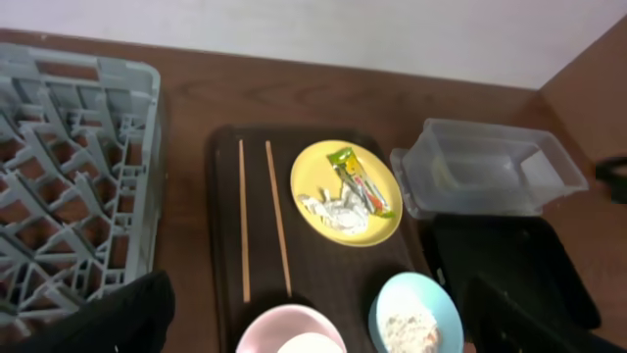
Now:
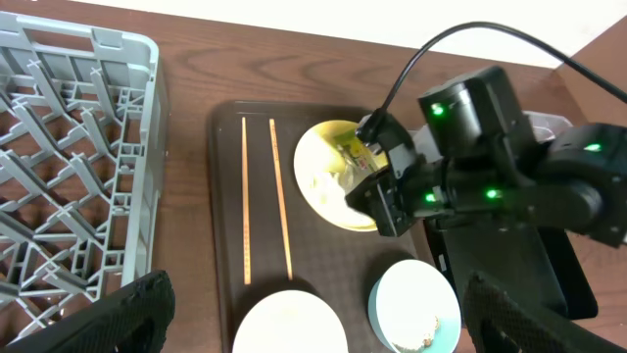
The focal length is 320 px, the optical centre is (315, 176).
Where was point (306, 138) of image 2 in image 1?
[302, 157]
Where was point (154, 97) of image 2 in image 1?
[155, 121]
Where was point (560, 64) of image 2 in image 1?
[543, 85]
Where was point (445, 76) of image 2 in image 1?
[432, 99]
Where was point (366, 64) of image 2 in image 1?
[358, 88]
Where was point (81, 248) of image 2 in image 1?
[81, 267]
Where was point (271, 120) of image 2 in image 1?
[268, 141]
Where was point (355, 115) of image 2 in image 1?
[348, 135]
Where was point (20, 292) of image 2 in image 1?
[19, 313]
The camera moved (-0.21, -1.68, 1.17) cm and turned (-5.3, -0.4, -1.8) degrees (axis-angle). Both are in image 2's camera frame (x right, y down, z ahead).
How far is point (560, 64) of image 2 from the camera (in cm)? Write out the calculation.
Match in image 1: (543, 85)
Lens distortion: small
With the camera's turn undone = (543, 85) rotated by (5.3, 0.4, 1.8) degrees = (557, 59)
Disparity in y = 59 - 64 = -5 px, too small to triangulate
Depth ≈ 88.0 cm
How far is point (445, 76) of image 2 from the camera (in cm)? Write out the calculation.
Match in image 1: (432, 99)
Lens distortion: small
With the camera's turn undone = (432, 99) rotated by (5.3, 0.4, 1.8) degrees = (441, 71)
Disparity in y = 71 - 76 = -5 px, too small to triangulate
Depth ≈ 70.6 cm
